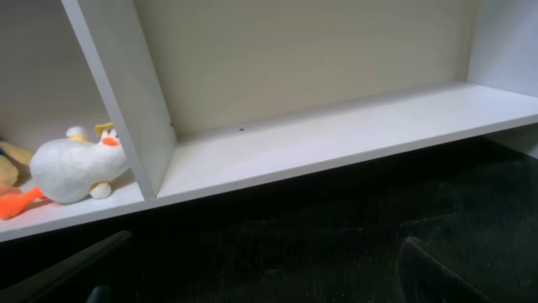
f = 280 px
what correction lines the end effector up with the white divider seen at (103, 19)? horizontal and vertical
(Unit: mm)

left by 167 millimetres / up by 63 millimetres

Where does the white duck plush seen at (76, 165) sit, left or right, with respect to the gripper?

left

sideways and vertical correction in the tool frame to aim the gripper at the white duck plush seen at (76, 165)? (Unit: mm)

left by 220 millimetres / down by 83 millimetres

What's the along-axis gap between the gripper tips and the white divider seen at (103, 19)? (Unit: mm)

~225 millimetres

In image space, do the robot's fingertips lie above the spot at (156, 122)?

no

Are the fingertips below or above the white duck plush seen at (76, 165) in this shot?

below

